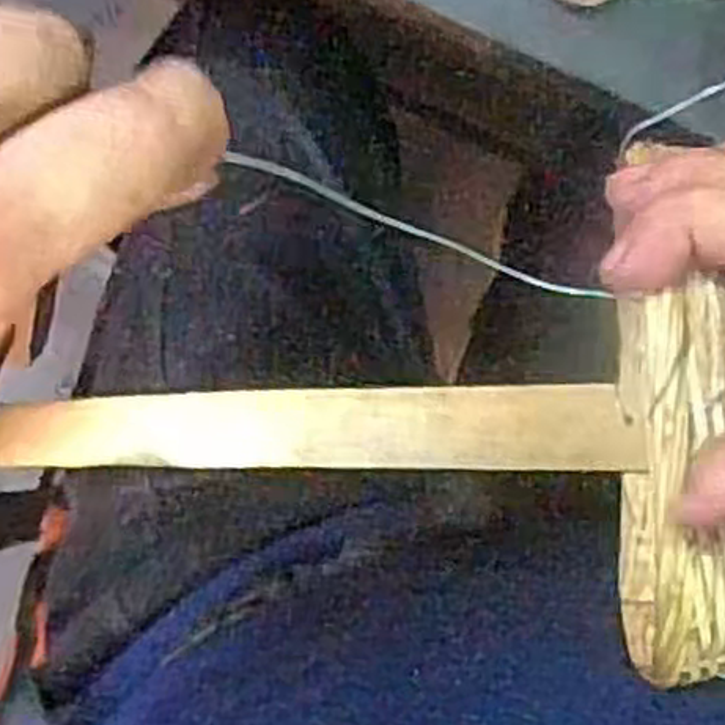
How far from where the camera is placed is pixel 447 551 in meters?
0.405

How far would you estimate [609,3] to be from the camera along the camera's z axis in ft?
1.272

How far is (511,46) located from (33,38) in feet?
0.818

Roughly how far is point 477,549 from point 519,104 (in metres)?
0.160

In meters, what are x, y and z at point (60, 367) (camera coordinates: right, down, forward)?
(-0.152, 0.002, 0.591)

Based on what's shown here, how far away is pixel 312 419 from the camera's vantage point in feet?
1.469

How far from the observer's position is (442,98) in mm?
394

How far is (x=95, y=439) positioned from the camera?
1.761ft

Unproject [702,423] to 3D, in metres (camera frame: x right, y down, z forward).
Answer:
(0.076, 0.014, 0.244)

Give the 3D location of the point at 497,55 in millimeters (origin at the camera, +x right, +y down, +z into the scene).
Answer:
(48, -108, 392)

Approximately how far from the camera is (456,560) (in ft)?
1.311

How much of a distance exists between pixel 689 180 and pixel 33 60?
0.145m

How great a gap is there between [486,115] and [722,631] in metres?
0.208

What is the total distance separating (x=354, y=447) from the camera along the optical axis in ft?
1.433

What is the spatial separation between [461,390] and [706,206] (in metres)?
0.186

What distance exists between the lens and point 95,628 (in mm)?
474

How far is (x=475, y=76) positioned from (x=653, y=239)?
0.553 ft

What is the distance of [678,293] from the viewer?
0.248 m
